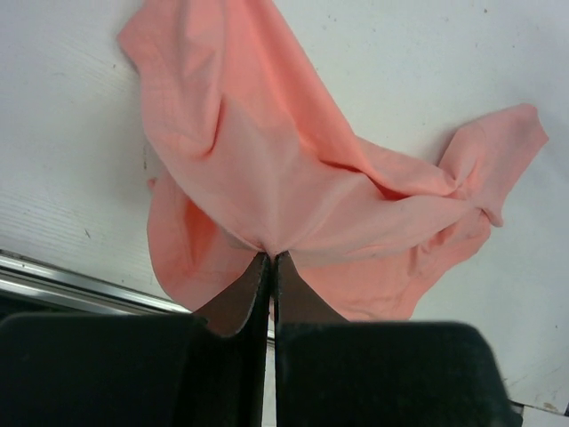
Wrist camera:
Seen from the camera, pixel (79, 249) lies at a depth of twelve inches.
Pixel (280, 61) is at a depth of thirteen inches.
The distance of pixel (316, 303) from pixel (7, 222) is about thirteen inches.
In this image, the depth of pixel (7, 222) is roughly eleven inches.
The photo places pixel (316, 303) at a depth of four inches.
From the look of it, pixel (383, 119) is seventeen inches from the camera.
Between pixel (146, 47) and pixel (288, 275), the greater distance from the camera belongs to pixel (146, 47).
